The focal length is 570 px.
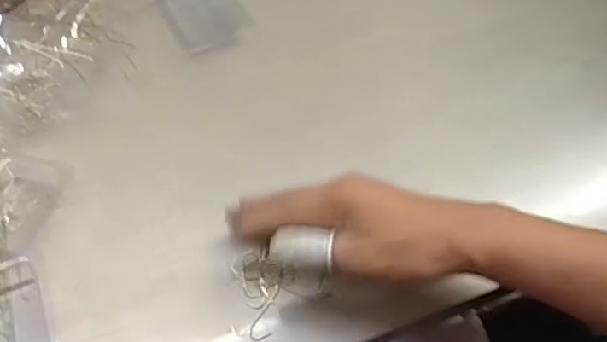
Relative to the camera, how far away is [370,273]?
1.135 feet

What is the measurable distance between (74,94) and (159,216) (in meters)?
0.165

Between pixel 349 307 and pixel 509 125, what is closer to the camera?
pixel 349 307

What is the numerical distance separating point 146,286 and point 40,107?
213 millimetres

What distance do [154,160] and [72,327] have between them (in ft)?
0.480

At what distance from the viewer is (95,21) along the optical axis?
0.580 metres

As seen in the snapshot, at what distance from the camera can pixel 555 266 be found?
333mm

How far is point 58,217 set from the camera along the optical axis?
437mm

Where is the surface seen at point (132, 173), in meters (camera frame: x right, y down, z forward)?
(-0.142, 0.003, 0.462)

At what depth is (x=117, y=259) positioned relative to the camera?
1.378 ft

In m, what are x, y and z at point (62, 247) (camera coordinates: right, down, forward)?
(-0.184, 0.059, 0.422)

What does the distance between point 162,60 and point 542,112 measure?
1.175ft

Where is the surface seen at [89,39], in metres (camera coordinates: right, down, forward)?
(-0.221, -0.135, 0.561)

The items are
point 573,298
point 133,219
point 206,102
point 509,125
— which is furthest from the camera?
point 509,125

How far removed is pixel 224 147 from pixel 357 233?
167mm

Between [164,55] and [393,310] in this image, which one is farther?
[164,55]

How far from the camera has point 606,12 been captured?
58.8cm

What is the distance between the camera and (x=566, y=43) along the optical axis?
22.89 inches

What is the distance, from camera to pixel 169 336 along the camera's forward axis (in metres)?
0.393

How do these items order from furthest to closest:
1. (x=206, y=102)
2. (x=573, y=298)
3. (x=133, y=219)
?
(x=206, y=102), (x=133, y=219), (x=573, y=298)

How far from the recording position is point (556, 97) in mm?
567

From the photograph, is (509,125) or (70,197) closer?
(70,197)

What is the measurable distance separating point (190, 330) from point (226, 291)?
36 mm
